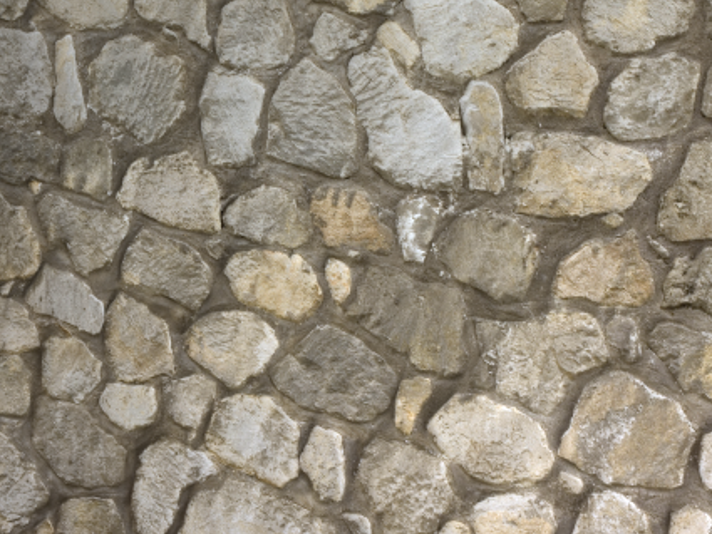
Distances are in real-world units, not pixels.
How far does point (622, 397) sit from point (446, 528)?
382 millimetres

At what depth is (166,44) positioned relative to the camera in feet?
8.33

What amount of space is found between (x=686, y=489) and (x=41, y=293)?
123 cm

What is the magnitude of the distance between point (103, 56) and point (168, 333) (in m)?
0.49

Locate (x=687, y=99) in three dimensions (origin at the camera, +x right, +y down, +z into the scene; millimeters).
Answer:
(473, -240, 2090)

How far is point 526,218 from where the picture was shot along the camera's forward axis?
2240 mm

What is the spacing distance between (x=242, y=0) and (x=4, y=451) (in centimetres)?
98

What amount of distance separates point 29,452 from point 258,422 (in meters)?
0.52

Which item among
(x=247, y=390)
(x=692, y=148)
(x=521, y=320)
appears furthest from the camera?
(x=247, y=390)

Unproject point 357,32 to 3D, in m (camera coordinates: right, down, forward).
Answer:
(0.00, -0.37, 2.35)

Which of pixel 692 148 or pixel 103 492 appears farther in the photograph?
pixel 103 492

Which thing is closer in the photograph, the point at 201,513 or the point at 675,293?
the point at 675,293

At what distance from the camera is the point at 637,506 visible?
2193 mm

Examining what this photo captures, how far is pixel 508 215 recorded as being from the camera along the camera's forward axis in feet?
7.38

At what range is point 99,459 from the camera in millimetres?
2722

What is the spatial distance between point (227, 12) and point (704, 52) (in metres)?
0.81

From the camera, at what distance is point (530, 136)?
222cm

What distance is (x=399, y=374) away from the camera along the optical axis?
7.80 feet

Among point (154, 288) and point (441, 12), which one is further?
point (154, 288)

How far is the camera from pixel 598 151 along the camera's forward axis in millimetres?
2157

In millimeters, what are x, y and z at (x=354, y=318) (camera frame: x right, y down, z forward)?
(-1, 84, 2419)

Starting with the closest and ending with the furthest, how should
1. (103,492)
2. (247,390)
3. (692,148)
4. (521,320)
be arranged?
(692,148), (521,320), (247,390), (103,492)

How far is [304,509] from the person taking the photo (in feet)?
8.20
